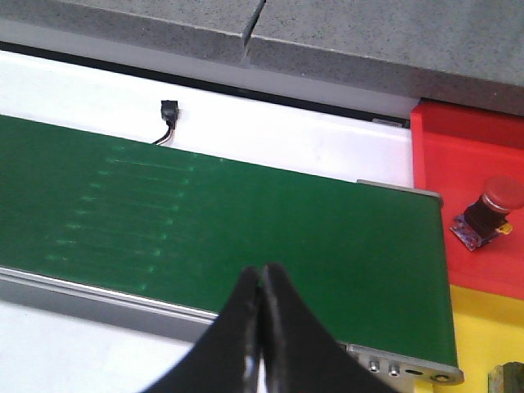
fingertips past the yellow tray located at 483,327 after moving the gripper 30 cm forward? Yes or no? Answer: Yes.
Which sideways move, left or right, lines the gripper up with the red button located at 491,208? Answer: Right.
The green belt located at 246,214 stays where it is. Does the red button located at 491,208 need to be moved left or right to reach it? Answer: Left.
in the photo, does the green belt located at 246,214 have to go down or up to get to the yellow tray located at 483,327? Answer: Down.
